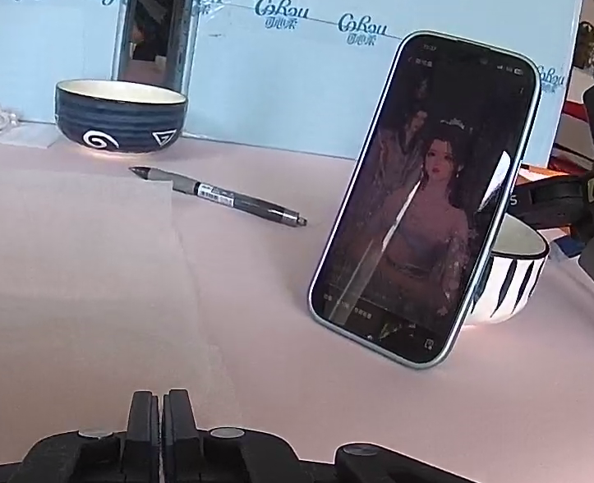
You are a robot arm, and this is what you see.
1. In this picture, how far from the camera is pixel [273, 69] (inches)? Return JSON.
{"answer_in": 23.6}
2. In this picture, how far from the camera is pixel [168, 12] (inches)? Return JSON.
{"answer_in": 27.8}
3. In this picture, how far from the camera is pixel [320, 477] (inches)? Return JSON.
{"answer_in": 3.5}
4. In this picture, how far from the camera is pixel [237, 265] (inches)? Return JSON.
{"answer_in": 13.1}
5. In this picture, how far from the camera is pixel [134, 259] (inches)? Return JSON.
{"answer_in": 12.2}
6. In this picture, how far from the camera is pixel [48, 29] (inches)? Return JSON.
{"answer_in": 20.8}
